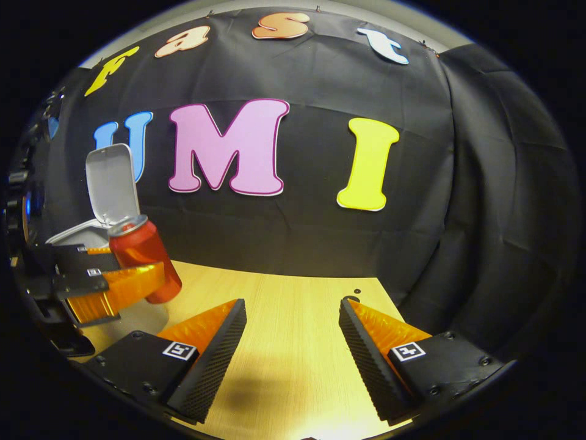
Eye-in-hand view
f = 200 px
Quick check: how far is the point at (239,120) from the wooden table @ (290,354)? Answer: Looks like 64.8 cm.
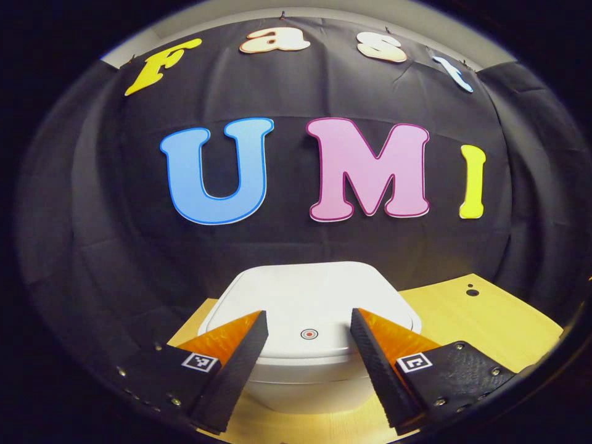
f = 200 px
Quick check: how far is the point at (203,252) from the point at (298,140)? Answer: Looks like 46.2 cm.
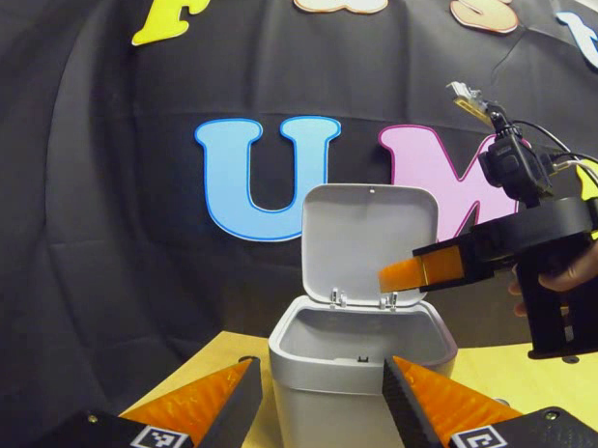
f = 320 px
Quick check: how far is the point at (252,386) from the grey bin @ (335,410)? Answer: Looks like 20.7 cm.
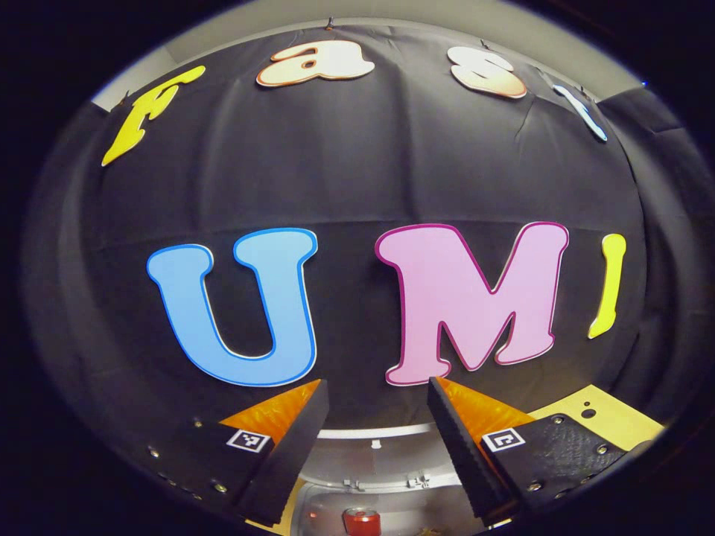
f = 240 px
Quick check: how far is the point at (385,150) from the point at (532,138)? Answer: Looks like 32.3 cm.
